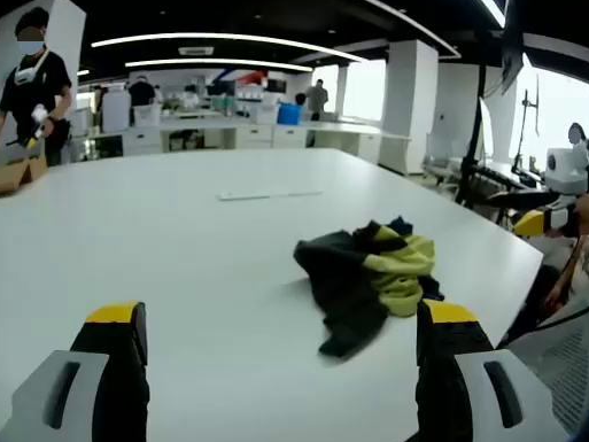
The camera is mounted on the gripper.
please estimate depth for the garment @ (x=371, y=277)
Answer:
306 millimeters.
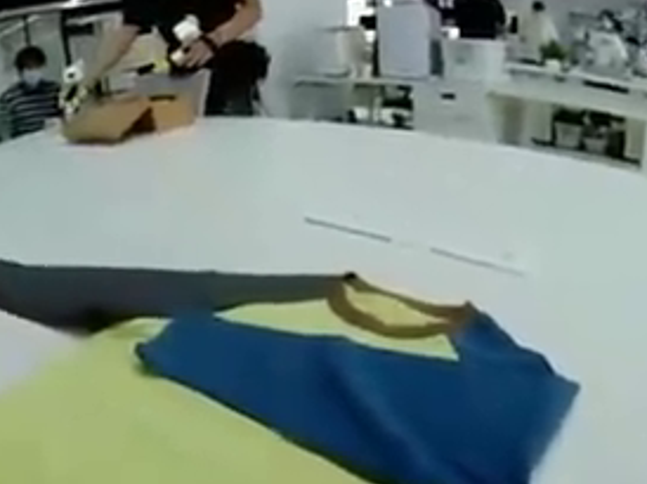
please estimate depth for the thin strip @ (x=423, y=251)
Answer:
534 millimeters.
